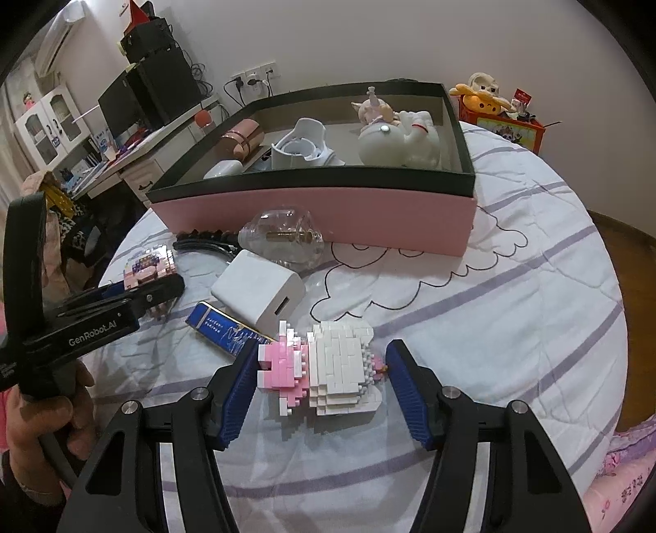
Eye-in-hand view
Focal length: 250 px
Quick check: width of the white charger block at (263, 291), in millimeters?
About 38 millimeters.
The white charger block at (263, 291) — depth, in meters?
About 0.141 meters.
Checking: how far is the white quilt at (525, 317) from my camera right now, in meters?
About 0.109 meters.
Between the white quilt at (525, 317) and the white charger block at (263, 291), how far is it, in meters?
About 0.154 meters.
